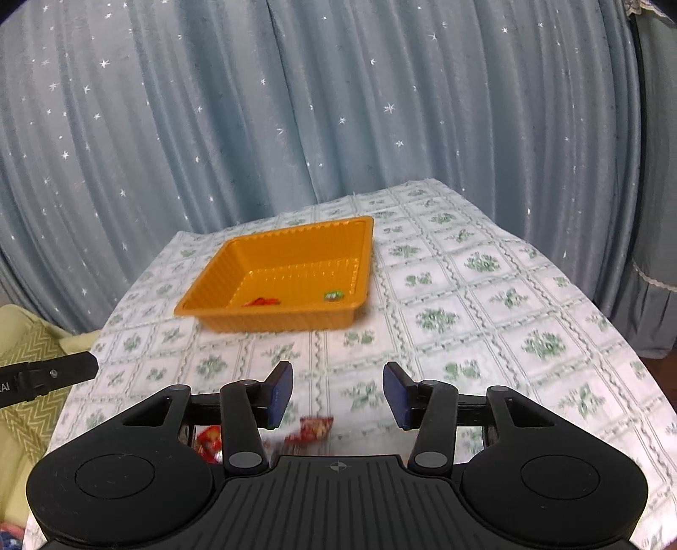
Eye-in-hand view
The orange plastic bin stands 62 mm high.
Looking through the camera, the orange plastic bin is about 517 mm away.
